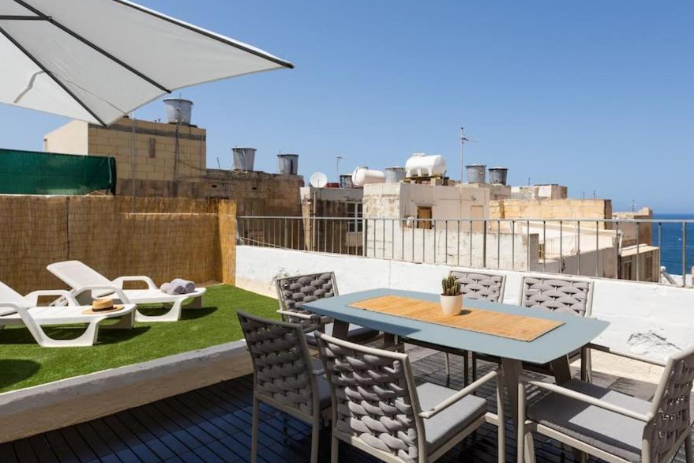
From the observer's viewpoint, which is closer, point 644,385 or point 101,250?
point 644,385

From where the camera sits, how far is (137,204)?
7.61 meters

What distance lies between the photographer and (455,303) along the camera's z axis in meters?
2.84

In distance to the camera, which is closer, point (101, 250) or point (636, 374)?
point (636, 374)

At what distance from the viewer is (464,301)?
3.41 m

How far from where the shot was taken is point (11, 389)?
325 cm

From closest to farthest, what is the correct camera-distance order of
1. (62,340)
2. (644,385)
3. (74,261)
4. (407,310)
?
1. (407,310)
2. (644,385)
3. (62,340)
4. (74,261)

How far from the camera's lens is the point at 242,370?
396 cm

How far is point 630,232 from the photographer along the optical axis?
55.6 ft

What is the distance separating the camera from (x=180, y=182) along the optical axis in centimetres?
1134

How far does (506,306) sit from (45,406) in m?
3.34

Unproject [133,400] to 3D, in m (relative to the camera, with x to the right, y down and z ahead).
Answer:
(-1.68, 1.33, 3.28)

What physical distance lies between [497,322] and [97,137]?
449 inches

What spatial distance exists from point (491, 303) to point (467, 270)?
80 centimetres

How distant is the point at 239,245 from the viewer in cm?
810

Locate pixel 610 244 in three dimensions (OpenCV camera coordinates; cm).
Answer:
(751, 37, 1225)

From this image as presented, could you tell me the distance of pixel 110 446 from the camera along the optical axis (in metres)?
2.72

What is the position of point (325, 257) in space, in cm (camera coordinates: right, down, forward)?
(-33, 39, 647)

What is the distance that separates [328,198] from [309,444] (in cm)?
1121

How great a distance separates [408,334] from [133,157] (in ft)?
36.4

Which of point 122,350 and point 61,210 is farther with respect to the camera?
point 61,210

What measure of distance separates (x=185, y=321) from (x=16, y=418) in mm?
2840

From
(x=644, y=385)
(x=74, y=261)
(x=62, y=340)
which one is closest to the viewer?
(x=644, y=385)
